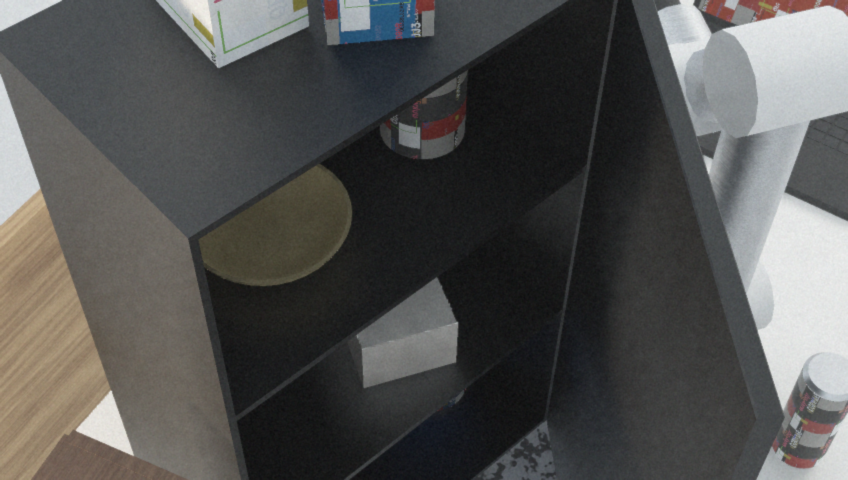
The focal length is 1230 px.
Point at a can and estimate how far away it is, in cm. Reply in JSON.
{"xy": [813, 411], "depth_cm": 112.5}
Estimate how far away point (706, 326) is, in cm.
65.6
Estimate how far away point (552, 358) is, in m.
1.146
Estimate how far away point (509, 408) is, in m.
1.237
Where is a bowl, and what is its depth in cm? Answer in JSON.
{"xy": [282, 232], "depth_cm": 88.8}
